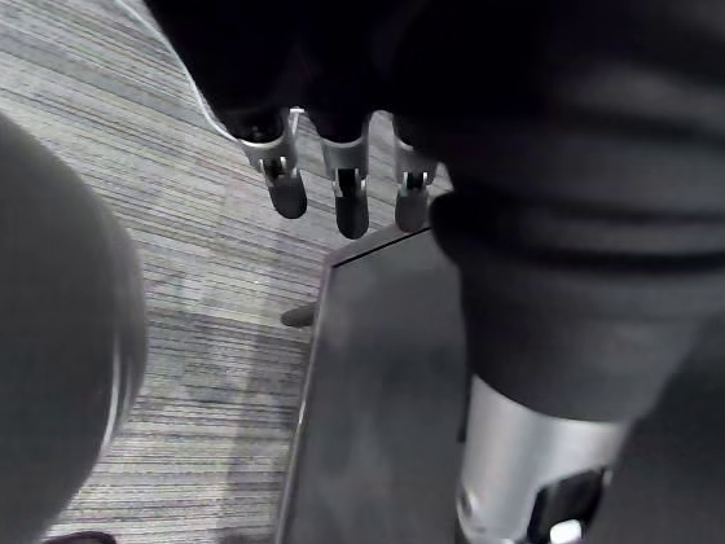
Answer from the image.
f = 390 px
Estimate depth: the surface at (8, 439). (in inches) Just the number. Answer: 4.7
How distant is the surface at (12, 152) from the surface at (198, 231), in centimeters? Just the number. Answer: 48.8
